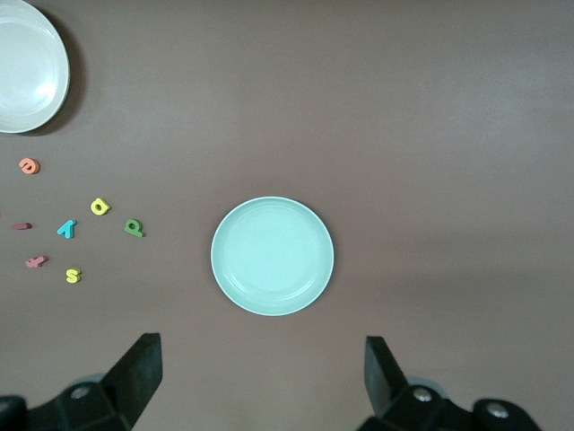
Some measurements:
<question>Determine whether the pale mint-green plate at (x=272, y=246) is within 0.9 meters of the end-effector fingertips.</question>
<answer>yes</answer>
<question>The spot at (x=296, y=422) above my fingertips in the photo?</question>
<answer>no</answer>
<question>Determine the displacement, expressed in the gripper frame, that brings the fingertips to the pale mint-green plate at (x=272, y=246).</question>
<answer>0.014 meters to the left, 0.037 meters down, 0.413 meters forward</answer>
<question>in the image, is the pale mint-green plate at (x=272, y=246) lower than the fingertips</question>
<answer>no</answer>
